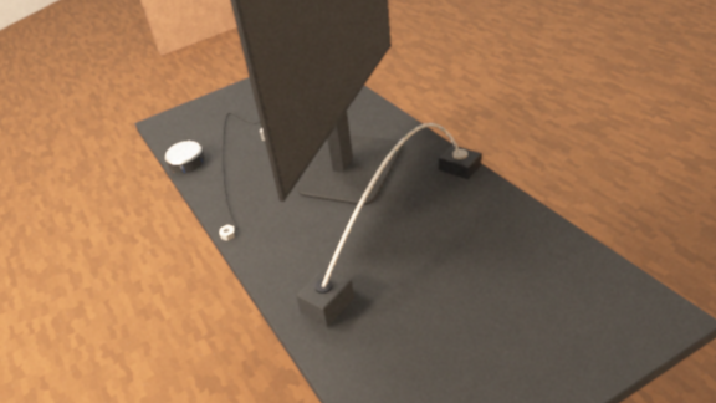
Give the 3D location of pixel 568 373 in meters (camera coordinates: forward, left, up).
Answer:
(0.872, -0.295, -0.243)

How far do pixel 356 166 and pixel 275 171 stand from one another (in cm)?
34.1

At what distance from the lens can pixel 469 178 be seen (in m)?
1.232

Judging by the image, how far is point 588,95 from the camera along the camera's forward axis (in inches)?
100.13

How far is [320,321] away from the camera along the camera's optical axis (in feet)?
3.207

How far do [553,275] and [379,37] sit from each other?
626 millimetres

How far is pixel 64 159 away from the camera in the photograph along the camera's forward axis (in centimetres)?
263.4

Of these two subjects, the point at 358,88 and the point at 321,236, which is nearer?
the point at 321,236

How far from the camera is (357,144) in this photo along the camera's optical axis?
135.3 cm

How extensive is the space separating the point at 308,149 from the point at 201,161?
39.7 cm

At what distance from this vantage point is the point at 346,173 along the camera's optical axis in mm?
1276

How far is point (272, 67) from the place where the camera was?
919 mm

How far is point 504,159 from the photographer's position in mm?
2279

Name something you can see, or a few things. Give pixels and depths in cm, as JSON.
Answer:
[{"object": "can", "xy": [184, 157], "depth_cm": 134.8}, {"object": "monitor", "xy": [318, 59], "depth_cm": 106.4}]

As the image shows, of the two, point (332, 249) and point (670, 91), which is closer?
point (332, 249)

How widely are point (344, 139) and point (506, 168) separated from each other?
1.125 meters

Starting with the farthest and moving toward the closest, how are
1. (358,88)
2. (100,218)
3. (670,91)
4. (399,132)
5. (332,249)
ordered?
(670,91)
(100,218)
(399,132)
(358,88)
(332,249)

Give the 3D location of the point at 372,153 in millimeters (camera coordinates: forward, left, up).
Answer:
(1321, -29, 102)
